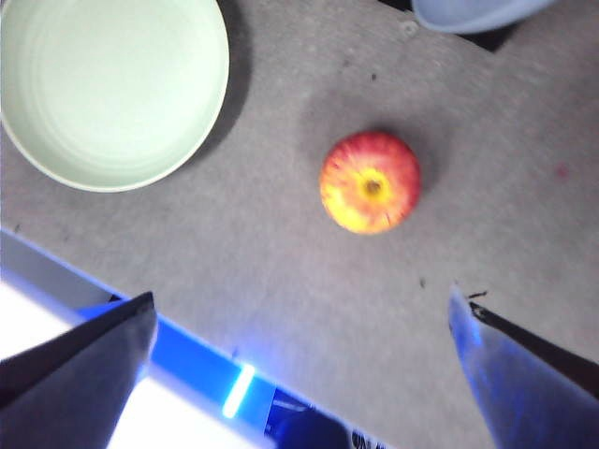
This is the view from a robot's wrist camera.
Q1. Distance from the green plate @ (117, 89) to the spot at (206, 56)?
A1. They're about 0.080m apart.

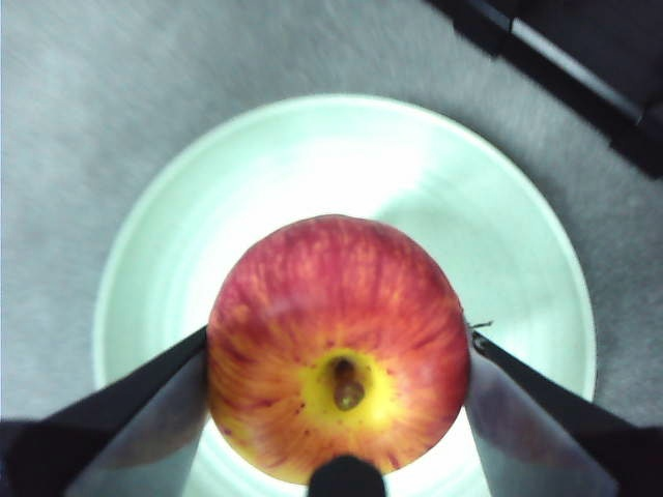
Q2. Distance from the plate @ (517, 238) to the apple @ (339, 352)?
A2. They're about 0.109m apart.

